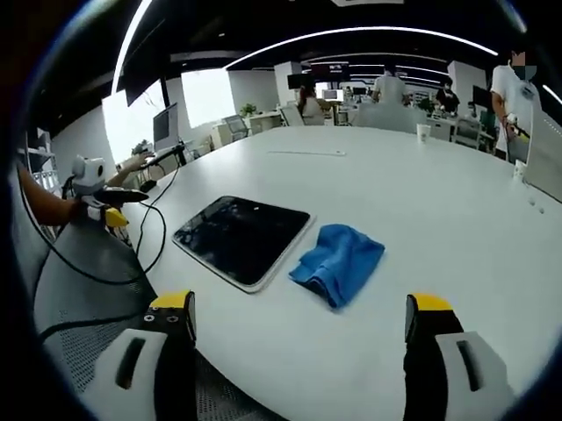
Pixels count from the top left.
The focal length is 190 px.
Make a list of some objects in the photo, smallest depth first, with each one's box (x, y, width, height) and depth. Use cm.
blue cloth: [289, 225, 96, 84], 19.3 cm
black tablet: [173, 196, 138, 96], 27.1 cm
white paper cup: [417, 124, 14, 19], 62.2 cm
computer monitor: [153, 103, 26, 48], 79.9 cm
office chair: [353, 103, 74, 31], 90.9 cm
green potted plant: [418, 97, 17, 19], 203.0 cm
office chair: [279, 103, 26, 23], 203.1 cm
computer monitor: [310, 63, 39, 19], 224.0 cm
computer monitor: [322, 89, 21, 13], 248.7 cm
office chair: [223, 115, 26, 27], 313.5 cm
computer monitor: [352, 88, 15, 8], 381.3 cm
green potted plant: [240, 103, 17, 15], 428.4 cm

